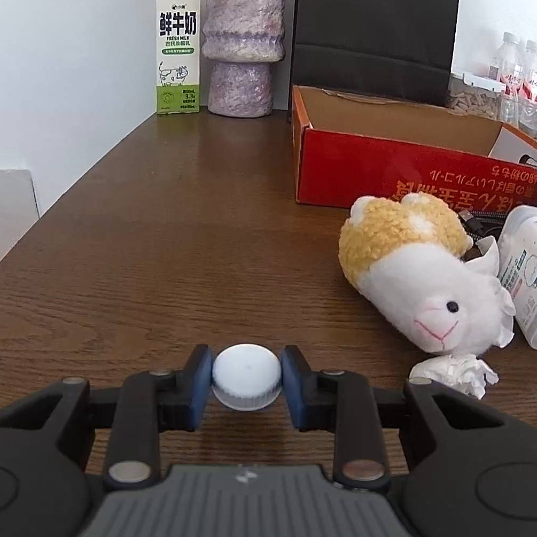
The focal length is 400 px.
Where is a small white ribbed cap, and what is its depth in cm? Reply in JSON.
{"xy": [246, 379], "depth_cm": 12.6}
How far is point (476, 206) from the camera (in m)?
0.336
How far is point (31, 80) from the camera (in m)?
0.698
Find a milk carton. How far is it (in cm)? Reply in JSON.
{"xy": [177, 48], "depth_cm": 57.1}
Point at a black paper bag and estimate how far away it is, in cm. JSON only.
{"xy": [374, 22], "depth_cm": 51.1}
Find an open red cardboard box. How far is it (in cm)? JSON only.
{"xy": [385, 166], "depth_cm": 32.4}
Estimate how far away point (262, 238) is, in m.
0.305
